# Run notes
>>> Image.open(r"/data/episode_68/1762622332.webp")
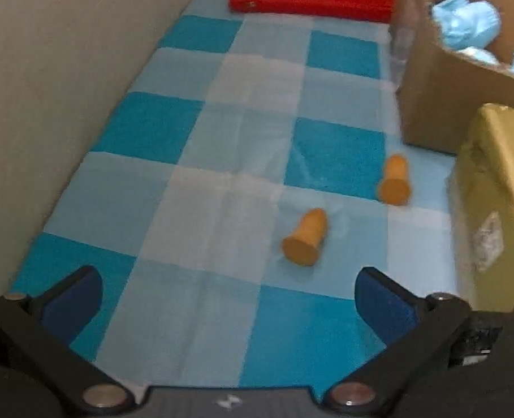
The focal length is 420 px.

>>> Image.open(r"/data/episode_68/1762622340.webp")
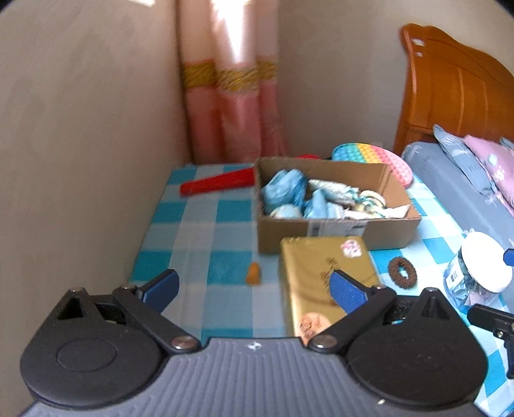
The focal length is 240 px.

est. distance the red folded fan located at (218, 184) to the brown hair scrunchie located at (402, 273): 33.6 cm
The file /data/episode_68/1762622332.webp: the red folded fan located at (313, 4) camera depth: 32.9 cm
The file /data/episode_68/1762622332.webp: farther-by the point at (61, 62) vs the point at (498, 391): 12.2 cm
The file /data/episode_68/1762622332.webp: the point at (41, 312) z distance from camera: 9.5 cm
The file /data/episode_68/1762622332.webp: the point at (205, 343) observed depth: 16.0 cm
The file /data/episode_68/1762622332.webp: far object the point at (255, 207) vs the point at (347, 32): The point at (347, 32)
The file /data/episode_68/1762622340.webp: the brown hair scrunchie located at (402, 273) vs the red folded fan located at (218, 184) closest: The brown hair scrunchie
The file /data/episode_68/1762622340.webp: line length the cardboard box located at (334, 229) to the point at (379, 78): 108.7 cm
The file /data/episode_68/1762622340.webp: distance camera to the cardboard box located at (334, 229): 27.7 cm
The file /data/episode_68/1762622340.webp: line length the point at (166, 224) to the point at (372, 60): 115.5 cm
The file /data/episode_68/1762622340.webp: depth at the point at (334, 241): 24.7 cm
